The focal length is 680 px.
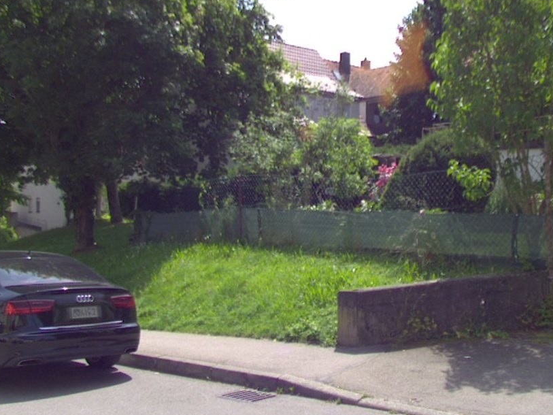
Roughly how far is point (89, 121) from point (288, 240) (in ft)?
28.4

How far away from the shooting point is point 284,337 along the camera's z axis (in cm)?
896

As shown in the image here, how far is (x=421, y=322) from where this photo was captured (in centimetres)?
806

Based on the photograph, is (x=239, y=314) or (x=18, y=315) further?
(x=239, y=314)

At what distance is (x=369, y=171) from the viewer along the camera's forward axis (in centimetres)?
2240

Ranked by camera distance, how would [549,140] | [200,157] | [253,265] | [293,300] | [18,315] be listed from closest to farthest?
[18,315], [549,140], [293,300], [253,265], [200,157]

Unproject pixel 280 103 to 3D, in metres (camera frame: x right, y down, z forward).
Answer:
(0.14, -3.14, 21.29)

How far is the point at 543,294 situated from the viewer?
8309mm

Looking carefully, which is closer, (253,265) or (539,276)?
(539,276)

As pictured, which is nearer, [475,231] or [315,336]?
[315,336]

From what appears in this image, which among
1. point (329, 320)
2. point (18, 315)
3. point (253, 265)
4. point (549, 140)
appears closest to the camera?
point (18, 315)

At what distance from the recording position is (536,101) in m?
9.02

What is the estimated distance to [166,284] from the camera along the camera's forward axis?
42.4 ft

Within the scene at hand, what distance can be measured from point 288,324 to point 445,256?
2.45 meters

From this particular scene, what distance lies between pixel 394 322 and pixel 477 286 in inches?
44.7

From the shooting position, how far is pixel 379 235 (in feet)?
35.3

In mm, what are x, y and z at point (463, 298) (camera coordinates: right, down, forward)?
(2276, 1077, 8177)

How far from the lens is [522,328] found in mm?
8259

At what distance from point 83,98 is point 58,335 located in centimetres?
1073

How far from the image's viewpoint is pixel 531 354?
24.1 feet

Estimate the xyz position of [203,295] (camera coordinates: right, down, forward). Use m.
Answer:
(-1.26, 1.48, 11.62)

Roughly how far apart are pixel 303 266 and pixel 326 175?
23.4ft

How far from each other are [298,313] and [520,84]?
4.16 m
